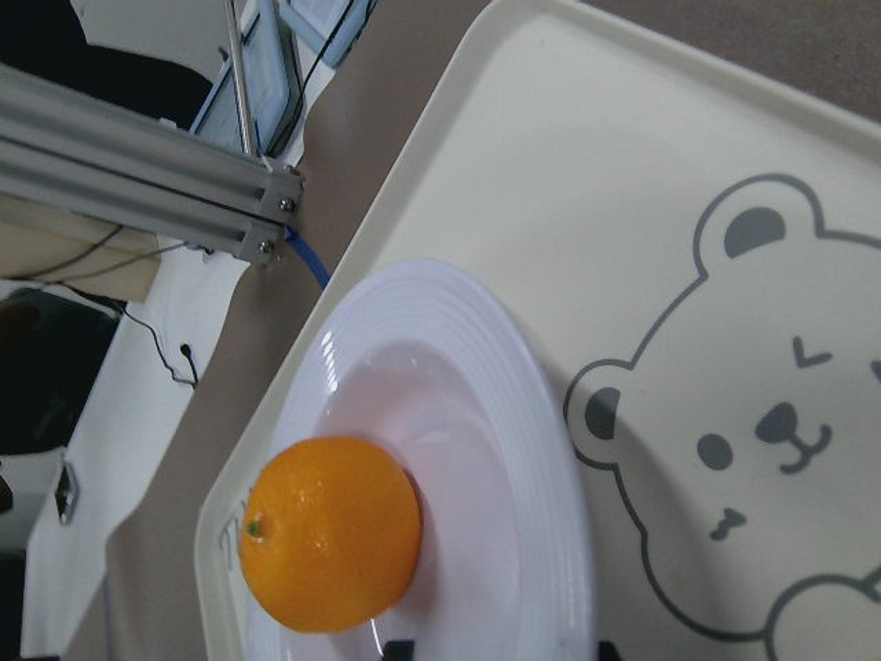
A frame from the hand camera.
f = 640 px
Prompt: Grasp planning: width of the orange? (in cm) Return JSON.
Response: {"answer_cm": 5.8}

Prompt: distance from camera to the orange? (in cm) Return JSON.
Response: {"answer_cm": 19.4}

